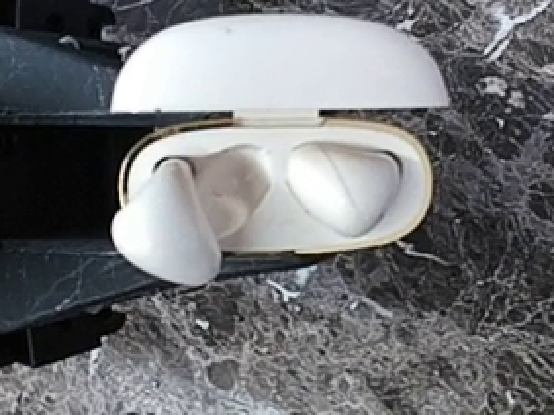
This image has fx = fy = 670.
object width the white earbud at x=343, y=186	2 cm.
distance camera to the white earbud at x=343, y=186	11 cm.
the charging case at x=278, y=177 camera depth	11 cm.
est. distance the white earbud at x=343, y=186 to the charging case at x=278, y=177	1 cm.
